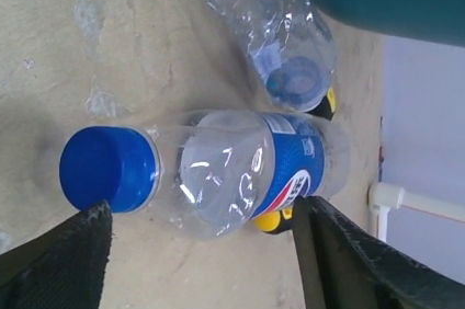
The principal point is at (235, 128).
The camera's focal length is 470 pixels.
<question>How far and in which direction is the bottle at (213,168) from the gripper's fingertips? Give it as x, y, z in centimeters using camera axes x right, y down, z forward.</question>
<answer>-0.1, -0.9, 3.6</answer>
